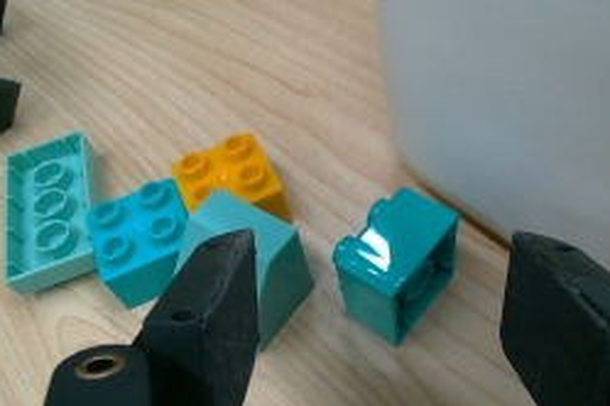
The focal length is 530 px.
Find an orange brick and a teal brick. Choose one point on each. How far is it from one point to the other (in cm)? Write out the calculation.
Orange brick: at (231, 174), depth ≈ 18.0 cm
Teal brick: at (398, 265), depth ≈ 13.7 cm
Difference across the image ≈ 5.9 cm
Depth difference = 18.0 - 13.7 = 4.3 cm
Distance = √(difference across the image² + depth difference²) = √(5.9² + 4.3²) = 7.3 cm
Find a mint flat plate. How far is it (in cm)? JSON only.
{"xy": [47, 211], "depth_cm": 20.0}
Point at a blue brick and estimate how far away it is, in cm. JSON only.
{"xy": [138, 236], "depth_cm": 17.1}
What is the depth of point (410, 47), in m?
0.136
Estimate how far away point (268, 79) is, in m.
0.235
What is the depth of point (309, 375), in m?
0.157
